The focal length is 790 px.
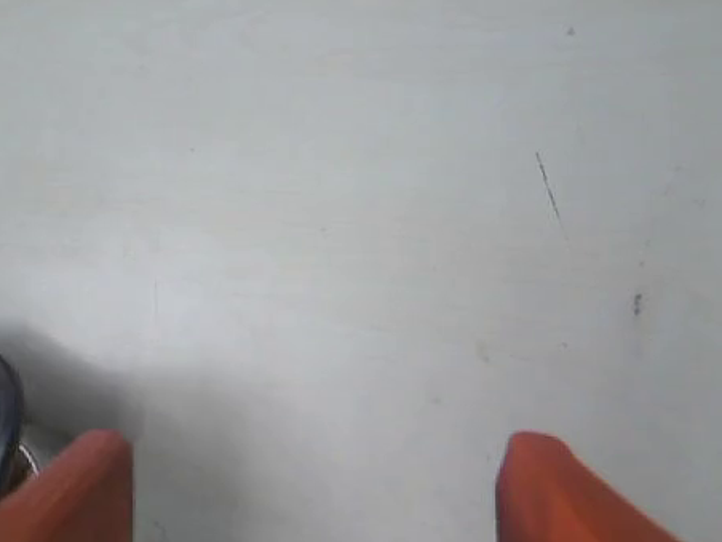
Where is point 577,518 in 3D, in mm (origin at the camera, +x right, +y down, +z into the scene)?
(25, 28, 91)

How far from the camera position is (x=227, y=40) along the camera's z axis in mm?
398

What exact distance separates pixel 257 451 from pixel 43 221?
0.188 metres

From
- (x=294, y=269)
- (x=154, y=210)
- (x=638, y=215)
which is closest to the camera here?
(x=638, y=215)

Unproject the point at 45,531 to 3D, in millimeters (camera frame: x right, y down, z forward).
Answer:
(-34, 28, 84)

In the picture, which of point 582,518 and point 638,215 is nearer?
point 582,518

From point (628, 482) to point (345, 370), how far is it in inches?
4.64

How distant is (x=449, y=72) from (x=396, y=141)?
36 mm

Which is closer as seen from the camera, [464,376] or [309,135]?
[464,376]

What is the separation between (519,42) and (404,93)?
52 millimetres

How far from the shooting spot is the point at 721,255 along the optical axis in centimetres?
28.3

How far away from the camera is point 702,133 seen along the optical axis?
294mm

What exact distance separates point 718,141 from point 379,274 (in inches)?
5.39

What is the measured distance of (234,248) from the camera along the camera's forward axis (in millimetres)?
373

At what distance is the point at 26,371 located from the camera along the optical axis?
41.4 centimetres

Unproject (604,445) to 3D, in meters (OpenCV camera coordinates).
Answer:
(0.087, 0.062, 0.287)

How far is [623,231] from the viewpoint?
29.9cm

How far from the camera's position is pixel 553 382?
298mm

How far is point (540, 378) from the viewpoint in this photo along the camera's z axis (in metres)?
0.301

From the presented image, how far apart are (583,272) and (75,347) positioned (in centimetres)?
25.6

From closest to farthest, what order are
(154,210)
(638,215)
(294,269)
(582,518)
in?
(582,518) < (638,215) < (294,269) < (154,210)

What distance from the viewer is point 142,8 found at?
42.8 cm

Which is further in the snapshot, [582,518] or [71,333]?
[71,333]
